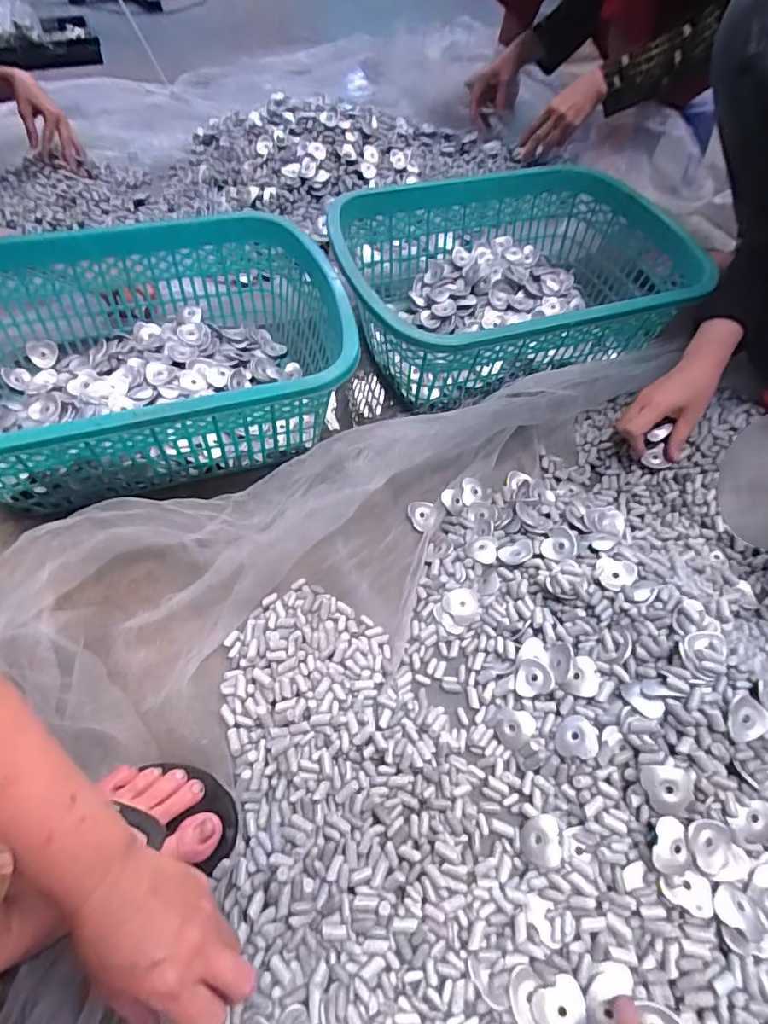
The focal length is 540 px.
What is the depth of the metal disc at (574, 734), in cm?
45.7
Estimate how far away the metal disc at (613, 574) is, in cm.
51.7
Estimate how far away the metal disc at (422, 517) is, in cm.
62.3
